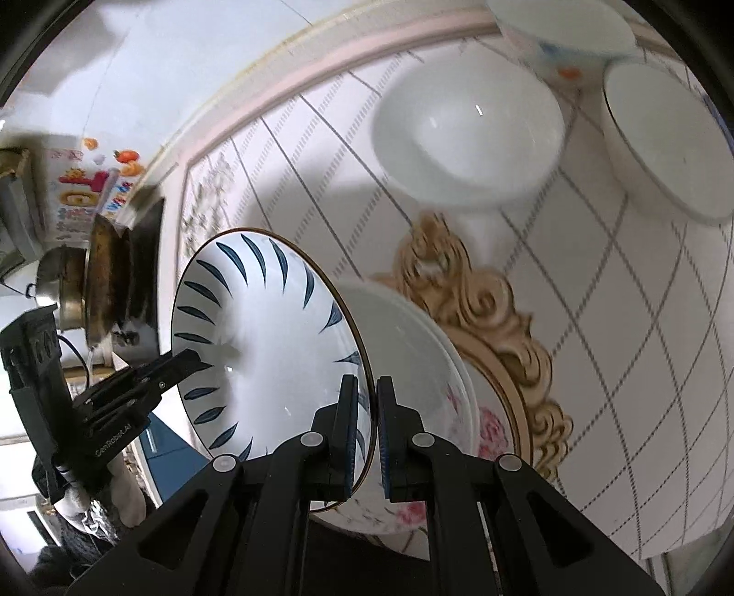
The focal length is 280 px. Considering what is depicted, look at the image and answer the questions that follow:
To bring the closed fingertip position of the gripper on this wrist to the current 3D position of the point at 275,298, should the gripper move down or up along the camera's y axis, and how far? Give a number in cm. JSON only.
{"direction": "up", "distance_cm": 4.4}

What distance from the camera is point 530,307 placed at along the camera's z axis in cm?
16.2

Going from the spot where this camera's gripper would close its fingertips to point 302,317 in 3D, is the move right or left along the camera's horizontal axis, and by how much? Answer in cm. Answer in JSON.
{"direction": "left", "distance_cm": 3.6}

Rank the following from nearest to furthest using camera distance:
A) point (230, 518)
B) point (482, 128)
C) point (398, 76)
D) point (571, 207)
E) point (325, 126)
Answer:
point (230, 518), point (571, 207), point (482, 128), point (398, 76), point (325, 126)

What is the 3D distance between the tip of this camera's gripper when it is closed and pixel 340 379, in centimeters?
2.3

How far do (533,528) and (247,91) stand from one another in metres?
0.471

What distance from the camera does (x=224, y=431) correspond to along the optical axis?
0.620 feet

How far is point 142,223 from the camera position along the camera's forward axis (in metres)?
0.515

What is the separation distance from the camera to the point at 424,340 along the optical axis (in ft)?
0.530

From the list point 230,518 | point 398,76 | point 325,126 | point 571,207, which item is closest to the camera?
point 230,518

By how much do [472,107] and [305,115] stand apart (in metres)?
0.178

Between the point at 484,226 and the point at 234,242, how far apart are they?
16.0 centimetres

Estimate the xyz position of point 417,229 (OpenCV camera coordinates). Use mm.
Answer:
(38, -60, 198)

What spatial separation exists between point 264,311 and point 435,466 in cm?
13.8

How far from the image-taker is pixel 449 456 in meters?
0.068

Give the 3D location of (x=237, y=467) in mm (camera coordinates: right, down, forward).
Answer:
(-35, 42, 63)

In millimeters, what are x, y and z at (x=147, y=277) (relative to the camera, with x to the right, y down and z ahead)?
(-465, -73, 470)

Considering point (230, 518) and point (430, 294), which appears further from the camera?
point (430, 294)

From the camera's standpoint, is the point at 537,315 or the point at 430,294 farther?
the point at 430,294

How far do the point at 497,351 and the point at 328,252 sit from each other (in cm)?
15.6

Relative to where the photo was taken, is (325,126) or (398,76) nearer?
(398,76)

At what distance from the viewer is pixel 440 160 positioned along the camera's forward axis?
0.186 meters

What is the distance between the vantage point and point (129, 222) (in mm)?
633

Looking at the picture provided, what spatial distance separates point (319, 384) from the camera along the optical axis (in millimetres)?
155

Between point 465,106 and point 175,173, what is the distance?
53.9cm

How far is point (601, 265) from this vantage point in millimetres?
135

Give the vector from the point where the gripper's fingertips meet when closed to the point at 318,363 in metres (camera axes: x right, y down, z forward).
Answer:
(-0.027, -0.008, 0.024)
